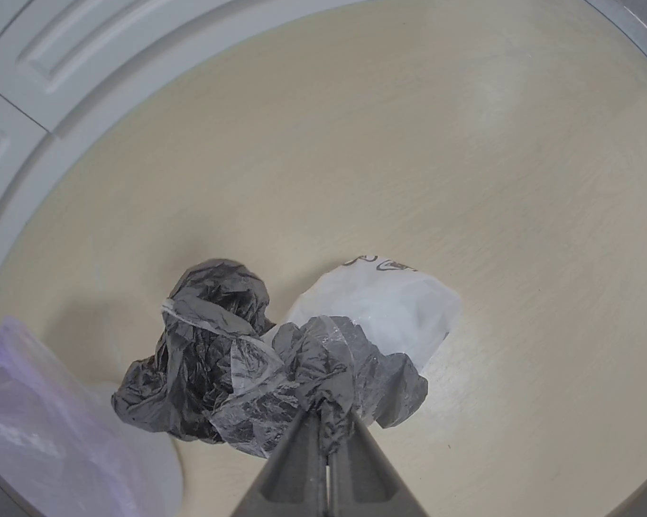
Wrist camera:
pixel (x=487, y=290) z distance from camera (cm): 21.0
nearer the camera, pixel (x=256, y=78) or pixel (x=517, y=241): pixel (x=517, y=241)
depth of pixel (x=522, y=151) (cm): 24.8
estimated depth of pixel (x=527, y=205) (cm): 22.9
